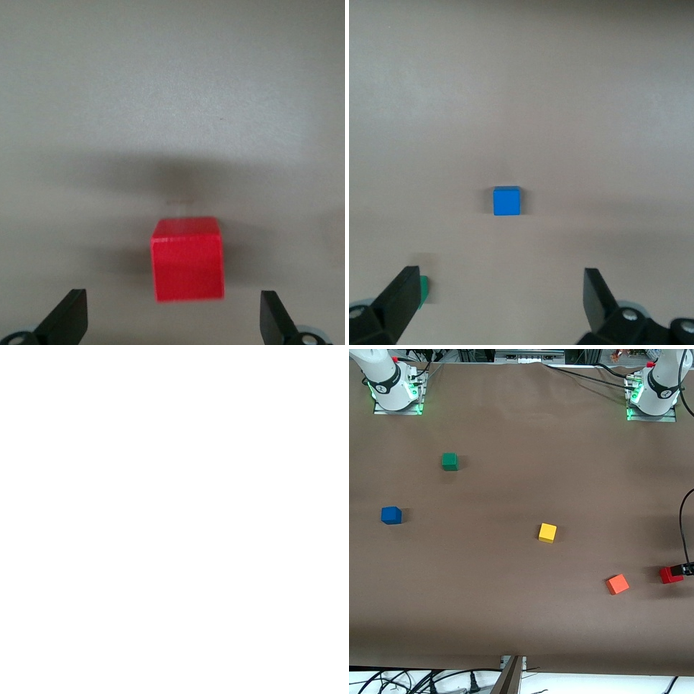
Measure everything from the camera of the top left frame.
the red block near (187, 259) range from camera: 211 millimeters
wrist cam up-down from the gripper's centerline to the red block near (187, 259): up 5 millimeters
